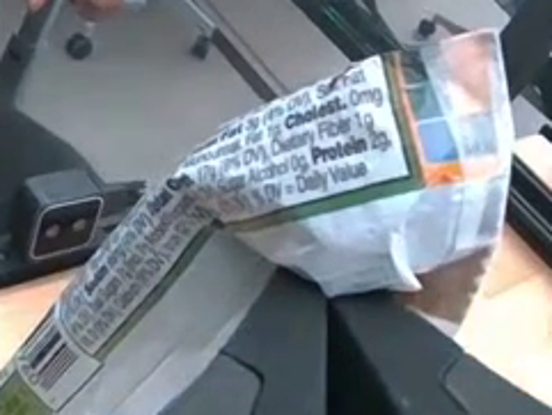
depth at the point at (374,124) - 3.5 inches
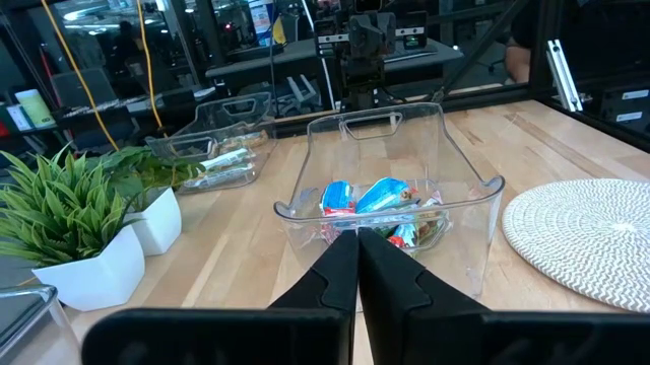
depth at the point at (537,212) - 13.8 inches
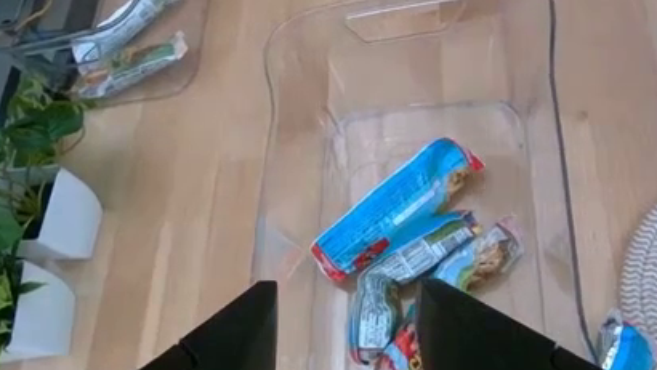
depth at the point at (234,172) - 17.3 inches
